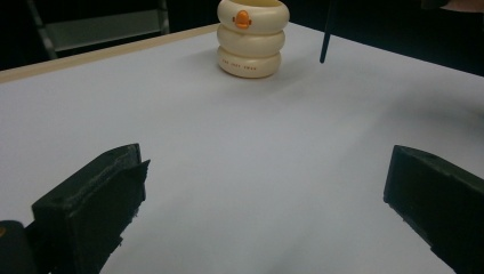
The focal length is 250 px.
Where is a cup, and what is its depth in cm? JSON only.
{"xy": [255, 19], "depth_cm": 31.8}
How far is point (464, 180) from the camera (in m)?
0.065
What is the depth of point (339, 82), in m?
0.394
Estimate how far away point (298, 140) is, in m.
0.276
